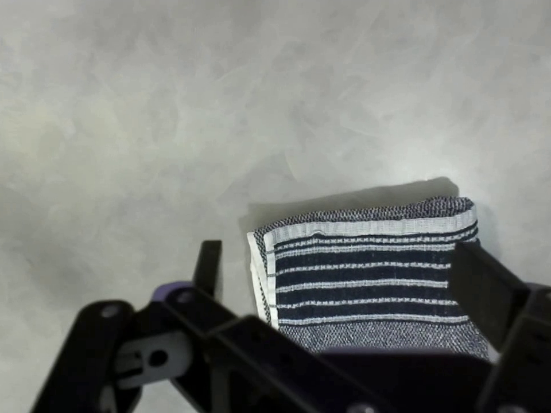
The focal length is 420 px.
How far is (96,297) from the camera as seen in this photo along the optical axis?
0.467 metres

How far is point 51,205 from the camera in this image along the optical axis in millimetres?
428

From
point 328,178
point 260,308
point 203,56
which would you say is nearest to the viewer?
point 203,56

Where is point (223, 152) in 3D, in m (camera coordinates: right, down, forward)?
(-0.050, -0.051, 0.400)

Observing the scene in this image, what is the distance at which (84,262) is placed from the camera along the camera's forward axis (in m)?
0.451

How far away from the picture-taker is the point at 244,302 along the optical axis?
46.1 cm

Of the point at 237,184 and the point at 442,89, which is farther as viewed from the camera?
the point at 237,184

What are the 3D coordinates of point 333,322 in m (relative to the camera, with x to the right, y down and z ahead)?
(0.058, 0.116, 0.420)

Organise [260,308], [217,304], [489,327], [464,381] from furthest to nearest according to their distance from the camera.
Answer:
1. [260,308]
2. [489,327]
3. [217,304]
4. [464,381]

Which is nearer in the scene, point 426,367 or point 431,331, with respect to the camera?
point 426,367

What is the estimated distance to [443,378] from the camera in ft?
0.290

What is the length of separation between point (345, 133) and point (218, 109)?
0.118 m

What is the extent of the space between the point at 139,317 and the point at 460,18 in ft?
1.163

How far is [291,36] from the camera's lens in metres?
0.361

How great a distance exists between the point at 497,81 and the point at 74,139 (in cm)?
38.7

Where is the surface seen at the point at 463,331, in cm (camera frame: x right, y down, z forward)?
(17.6, 11.8, 40.1)

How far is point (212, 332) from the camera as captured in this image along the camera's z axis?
9.4 cm

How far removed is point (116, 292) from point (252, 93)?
0.266 m

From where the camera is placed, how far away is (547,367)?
0.275 feet

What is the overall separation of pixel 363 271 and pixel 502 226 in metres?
0.143

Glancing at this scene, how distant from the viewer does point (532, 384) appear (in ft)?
0.252

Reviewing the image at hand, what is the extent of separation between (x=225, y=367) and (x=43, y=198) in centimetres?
40.6

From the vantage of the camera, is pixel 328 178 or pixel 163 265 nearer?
pixel 328 178
